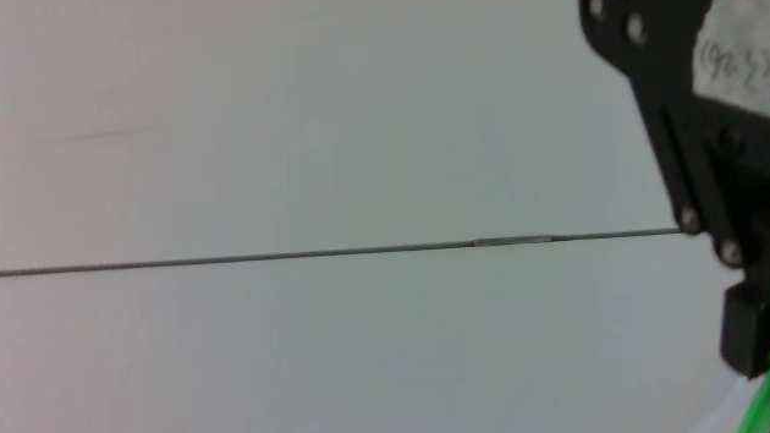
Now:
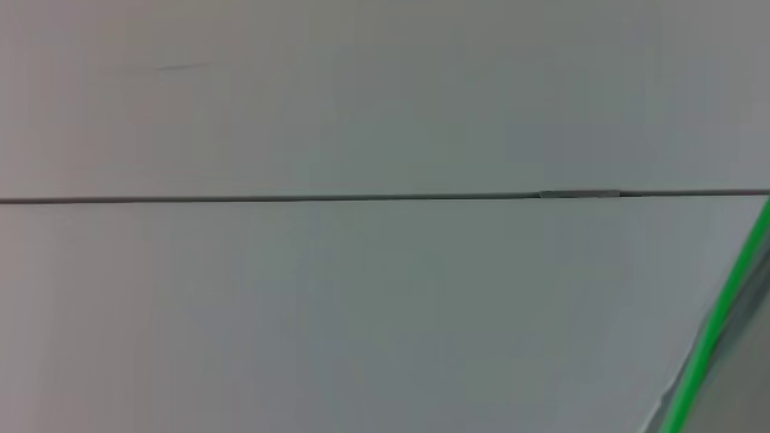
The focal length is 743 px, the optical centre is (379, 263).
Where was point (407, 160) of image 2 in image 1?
[342, 216]
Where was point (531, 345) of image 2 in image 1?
[475, 394]
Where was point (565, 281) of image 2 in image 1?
[504, 328]
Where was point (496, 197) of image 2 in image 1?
[432, 248]
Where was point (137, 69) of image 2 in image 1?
[64, 137]
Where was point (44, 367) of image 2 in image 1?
out of view
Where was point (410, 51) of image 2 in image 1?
[339, 109]
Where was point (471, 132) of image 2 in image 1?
[403, 185]
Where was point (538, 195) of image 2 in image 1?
[473, 243]
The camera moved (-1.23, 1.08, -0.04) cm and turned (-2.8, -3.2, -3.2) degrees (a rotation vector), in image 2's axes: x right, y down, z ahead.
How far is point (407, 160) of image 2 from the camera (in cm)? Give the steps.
Match in image 1: (342, 216)
Lens distortion: small
With the camera's turn undone = (342, 216) rotated by (2.8, 3.2, 3.2) degrees = (387, 179)
Parallax in x = 387 − 407 = -20 px
Pixels from centre = 387 − 379 = 8 px
Depth = (focal length × move right − pixels from centre × move ahead) / parallax = (743 × (-1.23) − 8 × (-0.04)) / (-20) = (-913.89 − (-0.32)) / (-20) = -913.57 / (-20) = 45.7 cm
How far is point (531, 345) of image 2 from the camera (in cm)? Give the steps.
Match in image 1: (475, 394)
Lens distortion: small
With the camera's turn undone = (475, 394) rotated by (2.8, 3.2, 3.2) degrees = (510, 364)
Parallax in x = 510 − 531 = -21 px
Pixels from centre = 510 − 379 = 131 px
Depth = (focal length × move right − pixels from centre × move ahead) / parallax = (743 × (-1.23) − 131 × (-0.04)) / (-21) = (-913.89 − (-5.24)) / (-21) = -908.65 / (-21) = 43.3 cm
